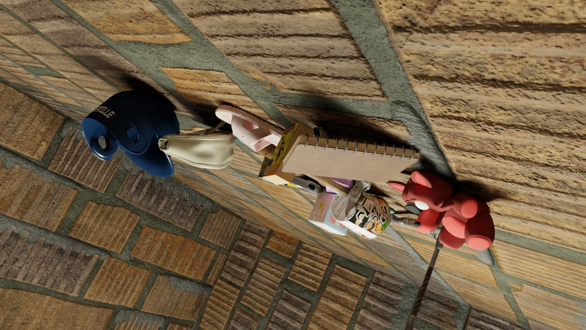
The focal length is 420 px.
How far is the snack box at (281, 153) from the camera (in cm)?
91.8
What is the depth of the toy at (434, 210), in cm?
84.1
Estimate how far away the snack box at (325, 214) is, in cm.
124.4
